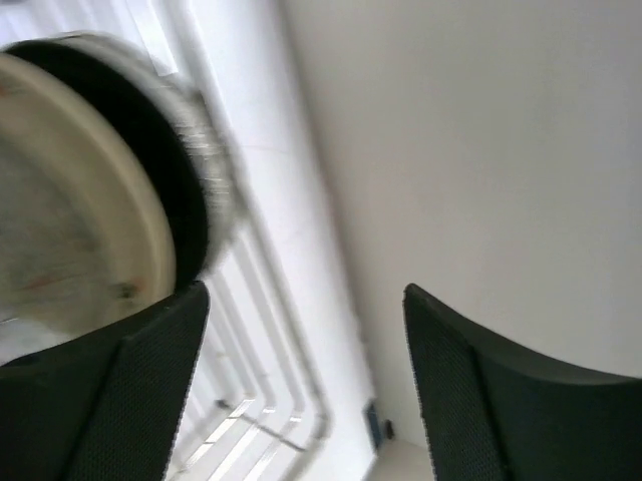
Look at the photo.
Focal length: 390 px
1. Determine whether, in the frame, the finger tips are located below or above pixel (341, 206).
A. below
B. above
A
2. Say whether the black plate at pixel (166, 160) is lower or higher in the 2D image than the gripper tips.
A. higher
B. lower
A
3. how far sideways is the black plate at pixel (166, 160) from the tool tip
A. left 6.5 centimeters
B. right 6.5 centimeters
A
